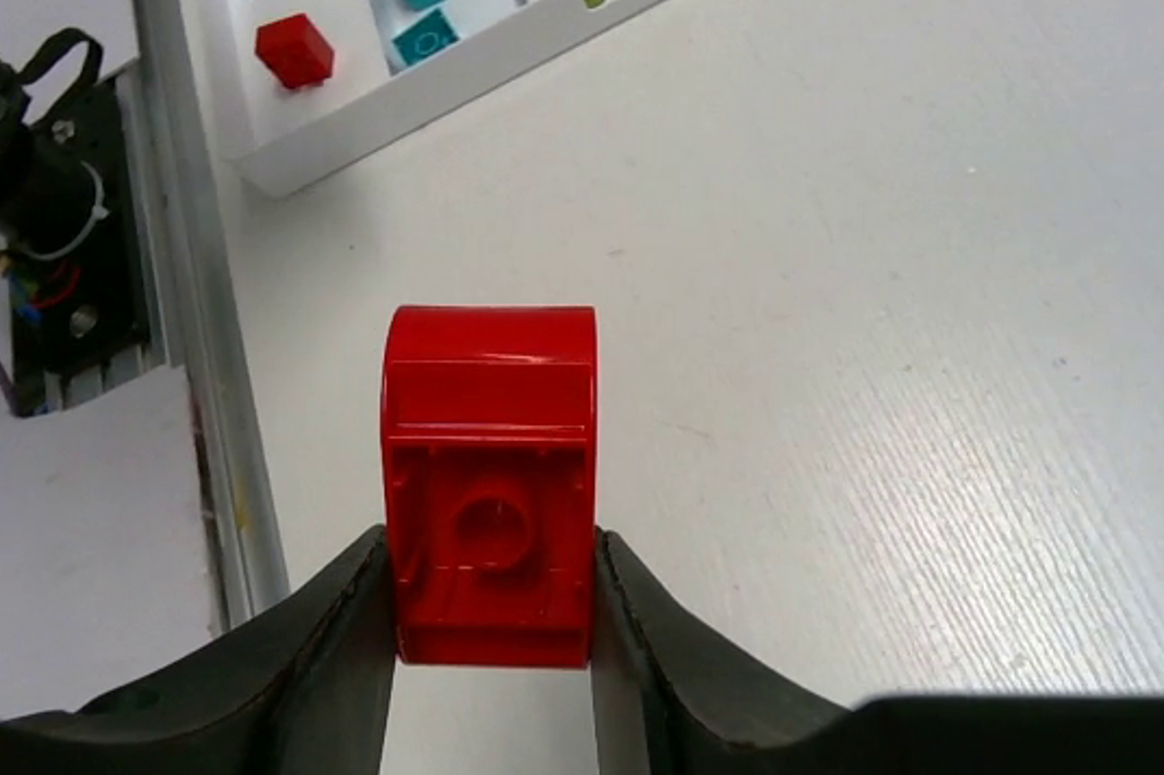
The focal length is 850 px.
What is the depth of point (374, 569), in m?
0.12
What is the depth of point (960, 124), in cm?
35.7
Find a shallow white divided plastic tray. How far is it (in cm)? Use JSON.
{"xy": [283, 137], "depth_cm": 44.1}
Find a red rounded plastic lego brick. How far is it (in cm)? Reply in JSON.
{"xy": [485, 387], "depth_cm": 12.9}
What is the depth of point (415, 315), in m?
0.14
